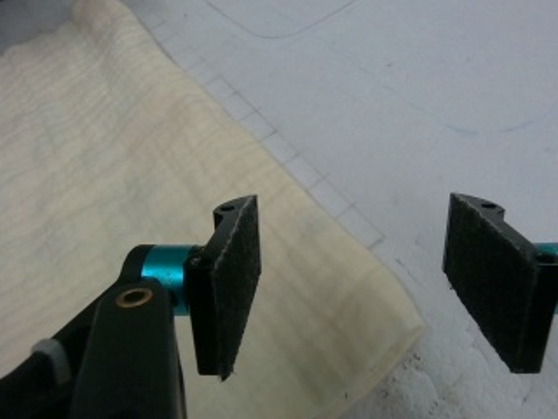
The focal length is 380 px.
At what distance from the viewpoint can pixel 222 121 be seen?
201mm

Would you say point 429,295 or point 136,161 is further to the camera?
point 136,161

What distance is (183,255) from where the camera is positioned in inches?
3.19

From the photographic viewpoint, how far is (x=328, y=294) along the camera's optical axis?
0.139m

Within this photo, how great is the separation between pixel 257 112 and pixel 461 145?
10.1cm

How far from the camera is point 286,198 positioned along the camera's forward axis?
6.52 inches

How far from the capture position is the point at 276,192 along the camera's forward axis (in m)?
0.169

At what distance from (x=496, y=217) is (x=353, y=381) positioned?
0.242 feet

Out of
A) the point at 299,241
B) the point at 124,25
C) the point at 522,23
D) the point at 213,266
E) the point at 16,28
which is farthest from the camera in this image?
the point at 16,28

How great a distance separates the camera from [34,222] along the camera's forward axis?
0.193 meters

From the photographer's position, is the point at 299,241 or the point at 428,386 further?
the point at 299,241

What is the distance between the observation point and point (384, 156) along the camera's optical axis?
16.7 centimetres

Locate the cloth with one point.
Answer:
(75, 175)

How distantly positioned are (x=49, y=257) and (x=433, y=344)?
167 mm

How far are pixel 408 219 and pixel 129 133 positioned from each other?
153 mm

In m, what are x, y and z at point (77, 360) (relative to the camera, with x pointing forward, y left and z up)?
(0.068, 0.034, -0.026)

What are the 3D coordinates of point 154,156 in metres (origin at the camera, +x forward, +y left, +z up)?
(0.198, 0.062, 0.027)

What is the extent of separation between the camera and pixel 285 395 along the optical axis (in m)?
0.127
